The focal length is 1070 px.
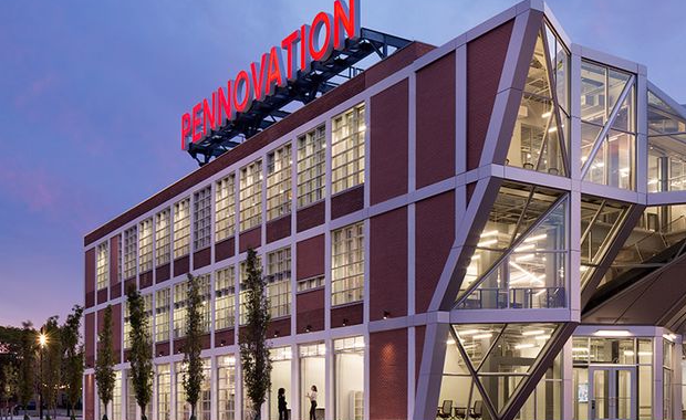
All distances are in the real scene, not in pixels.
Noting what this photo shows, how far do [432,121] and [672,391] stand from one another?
1759 centimetres

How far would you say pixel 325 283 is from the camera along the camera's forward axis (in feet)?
163

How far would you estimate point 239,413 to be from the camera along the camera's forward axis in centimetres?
5962

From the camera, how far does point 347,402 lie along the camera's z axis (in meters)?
48.9

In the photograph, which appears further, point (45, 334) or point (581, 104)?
point (45, 334)

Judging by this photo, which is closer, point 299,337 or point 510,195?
point 510,195

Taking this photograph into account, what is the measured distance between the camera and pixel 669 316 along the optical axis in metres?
46.2

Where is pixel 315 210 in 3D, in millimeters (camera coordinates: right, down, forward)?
(-1233, 8, 50988)

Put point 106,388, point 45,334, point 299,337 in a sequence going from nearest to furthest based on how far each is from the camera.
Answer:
point 299,337 < point 106,388 < point 45,334

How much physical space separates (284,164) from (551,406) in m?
20.5

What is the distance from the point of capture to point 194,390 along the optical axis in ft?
176

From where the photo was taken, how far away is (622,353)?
44375 millimetres

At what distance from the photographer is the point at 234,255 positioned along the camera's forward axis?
61675 mm

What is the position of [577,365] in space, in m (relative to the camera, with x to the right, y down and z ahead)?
(9.33, 6.23, 42.63)

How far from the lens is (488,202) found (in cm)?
3683

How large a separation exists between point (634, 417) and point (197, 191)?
1343 inches

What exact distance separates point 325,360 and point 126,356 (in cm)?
3562

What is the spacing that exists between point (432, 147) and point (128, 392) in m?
50.0

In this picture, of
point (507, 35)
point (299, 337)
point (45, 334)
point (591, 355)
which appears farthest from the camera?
point (45, 334)

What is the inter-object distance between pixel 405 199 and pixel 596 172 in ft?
24.7

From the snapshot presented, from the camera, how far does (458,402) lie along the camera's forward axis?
133 feet

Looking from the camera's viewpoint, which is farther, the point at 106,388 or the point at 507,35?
the point at 106,388

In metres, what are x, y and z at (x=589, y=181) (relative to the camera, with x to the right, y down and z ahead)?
(9.13, -1.01, 39.19)
